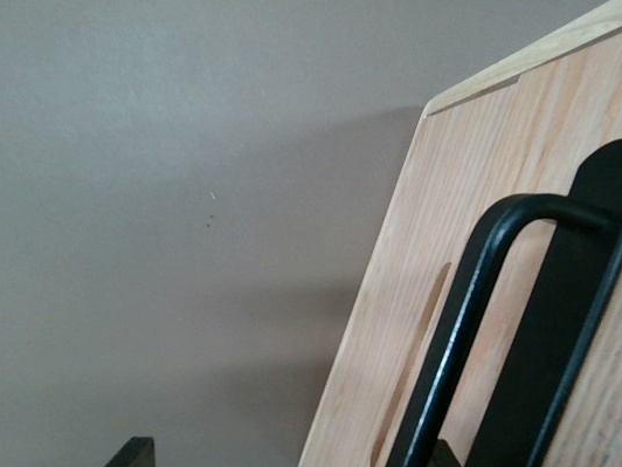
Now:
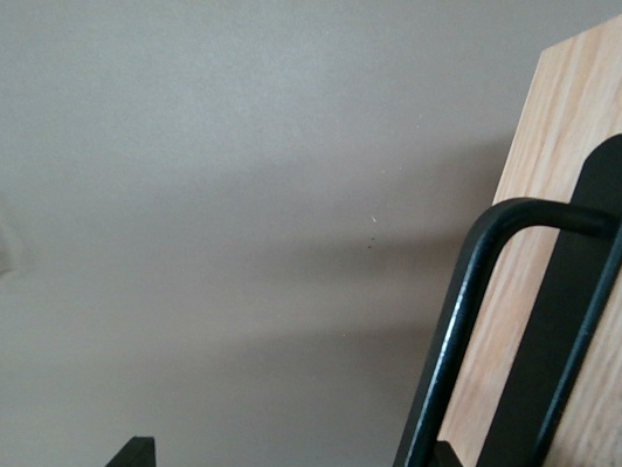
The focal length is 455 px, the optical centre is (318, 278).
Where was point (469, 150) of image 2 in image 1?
[306, 132]
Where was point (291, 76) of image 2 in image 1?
[119, 37]
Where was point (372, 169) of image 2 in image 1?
[206, 143]
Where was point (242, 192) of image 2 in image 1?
[63, 157]
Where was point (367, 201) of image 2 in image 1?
[201, 177]
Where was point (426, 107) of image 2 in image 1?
[262, 84]
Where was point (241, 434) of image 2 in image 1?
[59, 433]
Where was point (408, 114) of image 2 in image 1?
[244, 89]
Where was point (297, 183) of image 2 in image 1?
[125, 152]
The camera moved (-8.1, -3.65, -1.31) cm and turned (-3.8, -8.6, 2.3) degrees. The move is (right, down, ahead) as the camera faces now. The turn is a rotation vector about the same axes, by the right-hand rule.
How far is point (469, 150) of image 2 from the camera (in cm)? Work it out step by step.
Same point in image 1: (306, 132)
Lens distortion: small
Without the rotation = (306, 132) rotated by (3.8, 8.6, -2.3) degrees = (368, 96)
Shift in x = 368 - 469 = -101 px
Pixels from centre = 368 - 318 = 50 px
Depth = (focal length · move right - pixels from centre · move ahead) / shift = (455 · (-8.1) - 50 · (-1.31)) / (-101) = (-3685.5 - (-65.5)) / (-101) = -3620 / (-101) = 35.8 cm
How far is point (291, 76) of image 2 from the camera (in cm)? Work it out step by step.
Same point in image 1: (119, 37)
Lens distortion: small
Without the rotation = (119, 37) rotated by (3.8, 8.6, -2.3) degrees = (181, 18)
Shift in x = 181 - 291 = -110 px
Pixels from centre = 181 - 318 = -137 px
Depth = (focal length · move right - pixels from centre · move ahead) / shift = (455 · (-8.1) - (-137) · (-1.31)) / (-110) = (-3685.5 - 179.47) / (-110) = -3864.97 / (-110) = 35.1 cm
